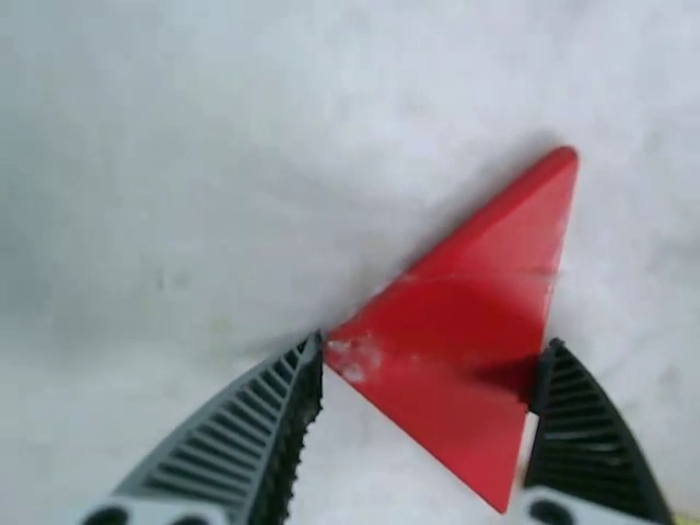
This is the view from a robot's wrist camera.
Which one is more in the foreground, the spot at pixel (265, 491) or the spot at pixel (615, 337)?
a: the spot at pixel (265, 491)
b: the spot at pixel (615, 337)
a: the spot at pixel (265, 491)

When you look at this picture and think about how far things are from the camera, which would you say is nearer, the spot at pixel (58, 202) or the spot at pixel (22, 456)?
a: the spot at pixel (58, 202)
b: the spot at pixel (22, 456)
a: the spot at pixel (58, 202)

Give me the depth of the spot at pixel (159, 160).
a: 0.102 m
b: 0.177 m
a: 0.102 m

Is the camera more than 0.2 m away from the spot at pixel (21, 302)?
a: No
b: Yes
a: No

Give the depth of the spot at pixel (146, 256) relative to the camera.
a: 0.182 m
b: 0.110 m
b: 0.110 m

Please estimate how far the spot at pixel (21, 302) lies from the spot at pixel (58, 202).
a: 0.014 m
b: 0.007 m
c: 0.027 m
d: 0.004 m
c: 0.027 m

